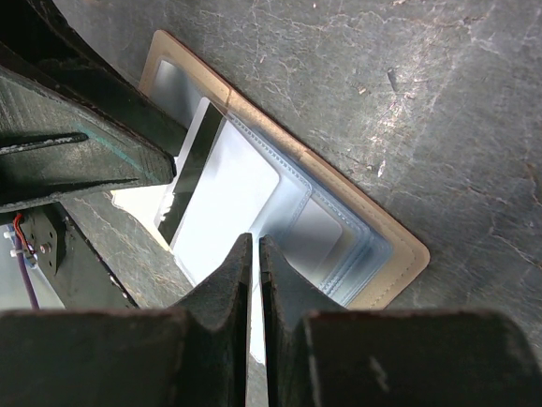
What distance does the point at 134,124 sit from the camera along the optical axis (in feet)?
0.56

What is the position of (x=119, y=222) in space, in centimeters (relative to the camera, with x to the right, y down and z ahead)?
(-10.8, 1.4, 25.7)

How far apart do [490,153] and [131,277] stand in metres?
0.24

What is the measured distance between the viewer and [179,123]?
177 mm

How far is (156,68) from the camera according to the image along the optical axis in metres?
0.19

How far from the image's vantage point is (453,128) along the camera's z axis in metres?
0.11

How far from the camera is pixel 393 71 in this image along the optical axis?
0.376ft

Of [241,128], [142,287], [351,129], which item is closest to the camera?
[351,129]

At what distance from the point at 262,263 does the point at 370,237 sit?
0.134ft

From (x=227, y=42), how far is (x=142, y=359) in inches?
5.76

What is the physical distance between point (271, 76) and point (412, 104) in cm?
5.6

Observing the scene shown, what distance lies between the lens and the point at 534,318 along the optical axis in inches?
4.28

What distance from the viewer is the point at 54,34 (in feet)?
0.50

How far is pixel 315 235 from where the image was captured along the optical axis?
141 mm

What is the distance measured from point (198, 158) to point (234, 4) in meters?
0.07

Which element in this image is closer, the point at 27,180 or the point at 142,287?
the point at 27,180

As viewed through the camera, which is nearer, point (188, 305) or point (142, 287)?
point (188, 305)

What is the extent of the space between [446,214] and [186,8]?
0.452ft

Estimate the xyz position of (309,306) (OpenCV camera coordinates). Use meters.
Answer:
(0.008, 0.022, 0.079)

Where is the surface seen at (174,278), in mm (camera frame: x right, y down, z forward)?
(-61, 47, 229)

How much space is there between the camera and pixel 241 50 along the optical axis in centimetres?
14.9

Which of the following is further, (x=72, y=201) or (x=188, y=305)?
(x=72, y=201)

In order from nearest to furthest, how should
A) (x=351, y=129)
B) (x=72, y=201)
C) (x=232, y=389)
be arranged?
(x=232, y=389) < (x=351, y=129) < (x=72, y=201)
